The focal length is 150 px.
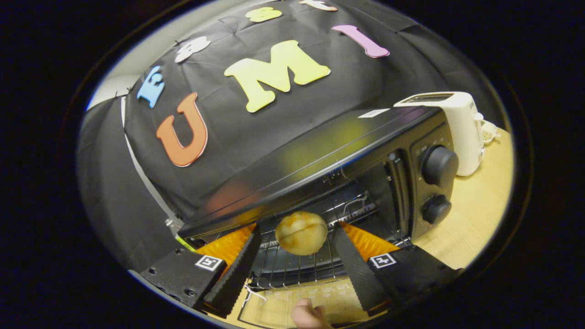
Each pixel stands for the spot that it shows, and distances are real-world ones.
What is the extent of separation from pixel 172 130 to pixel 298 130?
58.7 cm

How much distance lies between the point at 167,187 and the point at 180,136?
30.2 cm

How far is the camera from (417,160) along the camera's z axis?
0.250 feet

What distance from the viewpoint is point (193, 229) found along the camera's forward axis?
11.4 centimetres

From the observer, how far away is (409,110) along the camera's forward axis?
0.088 m

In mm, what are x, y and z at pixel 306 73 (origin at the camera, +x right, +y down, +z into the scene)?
(40, -405, 436)

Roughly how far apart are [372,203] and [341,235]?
0.129 meters

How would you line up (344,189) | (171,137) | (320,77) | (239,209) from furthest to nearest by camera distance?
(171,137) > (320,77) > (344,189) > (239,209)

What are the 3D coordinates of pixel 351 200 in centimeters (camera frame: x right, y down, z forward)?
(10.2, 6.3, 25.8)

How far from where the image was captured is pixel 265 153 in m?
0.493

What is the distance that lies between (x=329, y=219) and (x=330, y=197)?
65mm

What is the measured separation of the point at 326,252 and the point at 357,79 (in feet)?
1.939

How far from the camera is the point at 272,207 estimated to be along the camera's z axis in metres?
0.093

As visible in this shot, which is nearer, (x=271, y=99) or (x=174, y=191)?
(x=271, y=99)

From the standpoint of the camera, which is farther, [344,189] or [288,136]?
[288,136]

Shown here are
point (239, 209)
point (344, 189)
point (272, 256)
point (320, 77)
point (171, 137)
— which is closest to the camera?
point (239, 209)

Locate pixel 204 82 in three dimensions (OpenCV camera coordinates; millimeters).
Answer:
(-413, -452, 459)

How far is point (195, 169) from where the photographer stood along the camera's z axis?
52.3 centimetres

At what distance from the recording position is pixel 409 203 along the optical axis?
0.319ft

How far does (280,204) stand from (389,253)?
82mm

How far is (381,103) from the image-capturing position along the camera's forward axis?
426 mm

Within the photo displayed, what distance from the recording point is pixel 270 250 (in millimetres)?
233

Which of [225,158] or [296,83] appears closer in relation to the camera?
[296,83]
